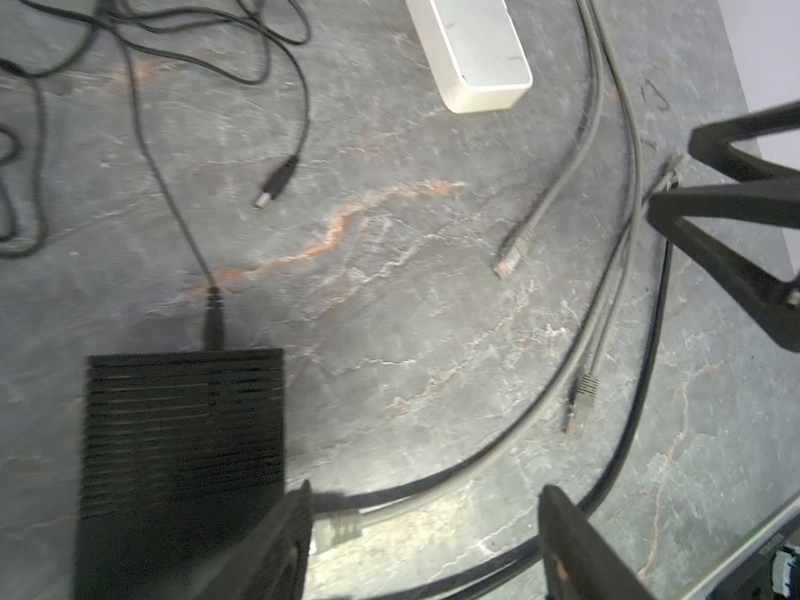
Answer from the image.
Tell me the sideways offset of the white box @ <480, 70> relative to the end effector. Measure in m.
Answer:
0.047 m to the right.
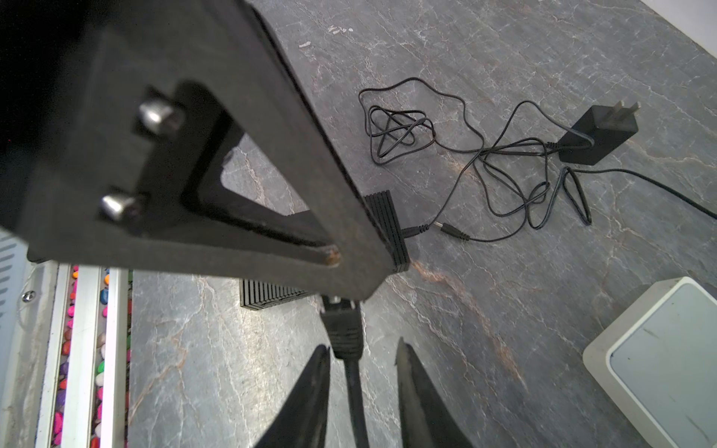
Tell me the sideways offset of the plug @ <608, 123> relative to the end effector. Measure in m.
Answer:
0.221 m to the right.
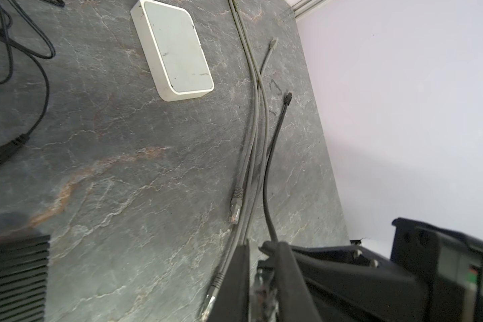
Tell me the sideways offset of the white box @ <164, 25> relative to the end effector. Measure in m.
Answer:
0.102 m to the left.
